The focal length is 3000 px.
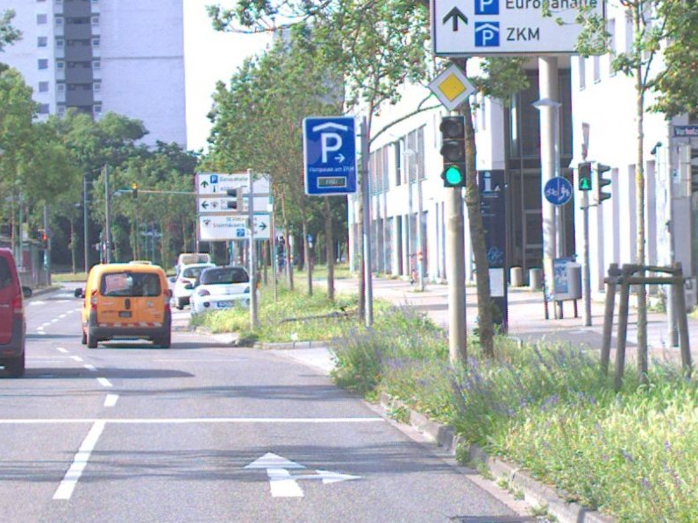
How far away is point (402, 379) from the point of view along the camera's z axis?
35601 millimetres

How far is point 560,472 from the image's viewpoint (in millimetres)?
19428

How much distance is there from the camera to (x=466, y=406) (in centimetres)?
2769

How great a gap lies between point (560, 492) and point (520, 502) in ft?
3.26

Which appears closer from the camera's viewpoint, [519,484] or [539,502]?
[539,502]

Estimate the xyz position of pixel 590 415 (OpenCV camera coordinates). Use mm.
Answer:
(1790, 1138, 22198)

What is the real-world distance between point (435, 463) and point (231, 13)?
1429cm

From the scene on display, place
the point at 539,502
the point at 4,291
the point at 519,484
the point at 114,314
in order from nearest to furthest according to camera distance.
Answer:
1. the point at 539,502
2. the point at 519,484
3. the point at 4,291
4. the point at 114,314

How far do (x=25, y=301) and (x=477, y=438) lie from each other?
1823cm

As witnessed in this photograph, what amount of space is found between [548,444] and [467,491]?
3.12ft

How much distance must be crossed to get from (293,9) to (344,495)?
17.7 m

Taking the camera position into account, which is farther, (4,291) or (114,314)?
(114,314)

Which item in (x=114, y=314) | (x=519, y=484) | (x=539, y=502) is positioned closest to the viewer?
(x=539, y=502)

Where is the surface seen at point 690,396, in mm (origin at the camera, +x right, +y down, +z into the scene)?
(2590, 1020, 22745)

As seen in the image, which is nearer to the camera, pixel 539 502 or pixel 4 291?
pixel 539 502

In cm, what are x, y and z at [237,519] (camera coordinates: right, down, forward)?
(-69, 158, 1852)

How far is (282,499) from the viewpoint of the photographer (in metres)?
20.1

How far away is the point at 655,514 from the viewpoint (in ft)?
51.5

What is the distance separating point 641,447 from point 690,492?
3.59 meters

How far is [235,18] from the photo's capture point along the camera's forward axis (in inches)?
1472

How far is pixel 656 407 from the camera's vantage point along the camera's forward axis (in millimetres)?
22113

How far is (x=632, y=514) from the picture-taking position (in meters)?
16.4

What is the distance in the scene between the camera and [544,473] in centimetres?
2040
